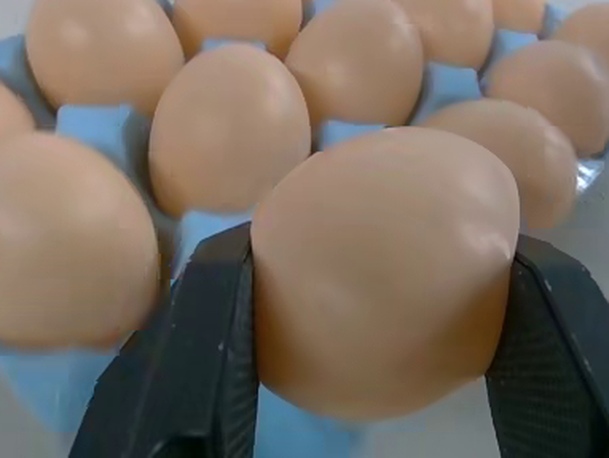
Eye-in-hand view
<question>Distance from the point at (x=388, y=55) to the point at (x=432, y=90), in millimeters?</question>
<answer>20</answer>
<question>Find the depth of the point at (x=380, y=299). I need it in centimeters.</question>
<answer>7.8</answer>
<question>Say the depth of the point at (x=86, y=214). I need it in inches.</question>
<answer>4.7</answer>
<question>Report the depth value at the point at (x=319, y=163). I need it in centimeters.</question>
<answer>9.1</answer>
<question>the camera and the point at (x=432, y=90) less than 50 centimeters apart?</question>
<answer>Yes</answer>
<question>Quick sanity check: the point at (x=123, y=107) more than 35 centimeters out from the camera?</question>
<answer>No</answer>
